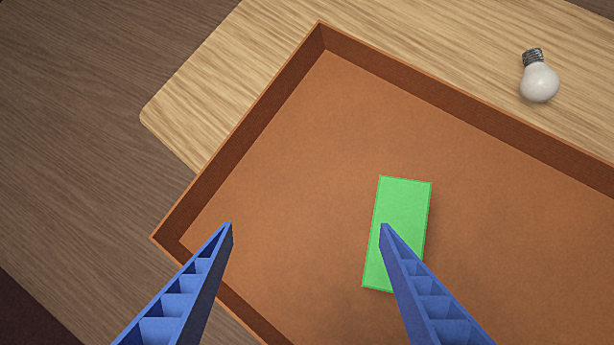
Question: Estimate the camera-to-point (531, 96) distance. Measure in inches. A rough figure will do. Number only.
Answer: 10

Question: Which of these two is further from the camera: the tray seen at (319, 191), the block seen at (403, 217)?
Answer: tray

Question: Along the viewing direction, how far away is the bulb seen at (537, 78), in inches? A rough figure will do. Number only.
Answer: 10

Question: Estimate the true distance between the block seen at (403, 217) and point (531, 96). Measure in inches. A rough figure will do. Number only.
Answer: 6

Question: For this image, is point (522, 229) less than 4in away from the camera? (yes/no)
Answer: no

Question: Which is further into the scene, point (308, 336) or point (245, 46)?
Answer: point (245, 46)

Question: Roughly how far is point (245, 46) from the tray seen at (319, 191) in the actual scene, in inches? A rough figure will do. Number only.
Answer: 7

